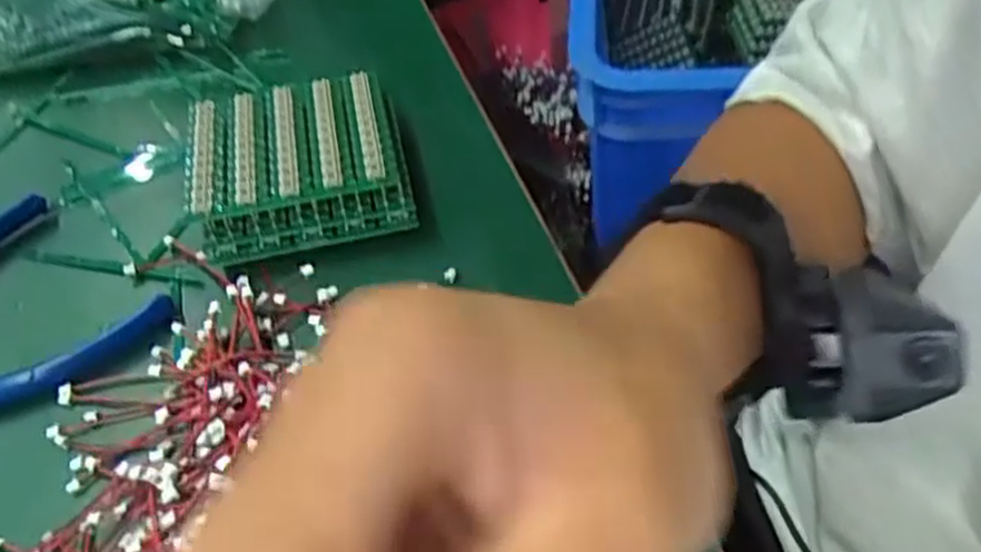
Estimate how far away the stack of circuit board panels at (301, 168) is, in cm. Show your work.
Edges: (185, 189), (402, 145)
Real size ≈ 9.8 cm
Size in the image = √((402 − 185)² + (189 − 145)²) = 221 px
Focal length ≈ 820 px
Distance from the camera = focal length × real size ÷ size in the image = 820 × 9.8 ÷ 221 = 36.4 cm
